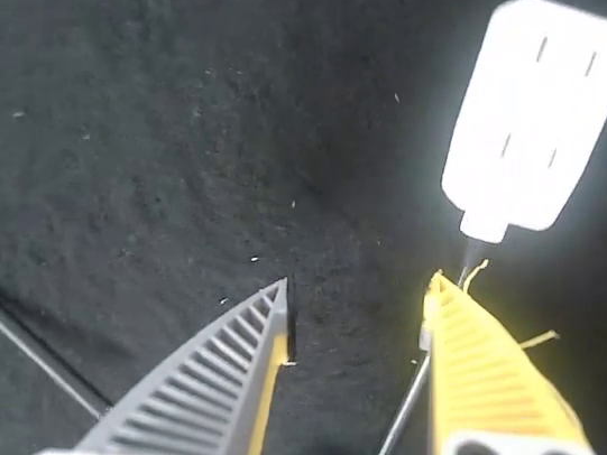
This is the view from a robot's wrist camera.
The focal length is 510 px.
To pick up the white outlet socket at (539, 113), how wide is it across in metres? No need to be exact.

0.03

